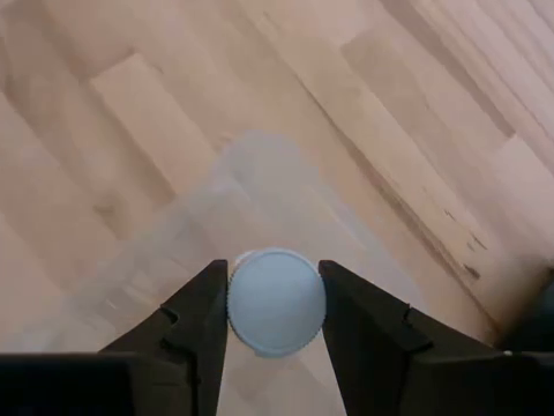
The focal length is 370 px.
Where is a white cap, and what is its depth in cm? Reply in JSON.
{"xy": [276, 299], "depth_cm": 9.6}
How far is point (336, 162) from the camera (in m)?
0.295
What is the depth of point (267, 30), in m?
0.305
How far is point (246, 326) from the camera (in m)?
0.094
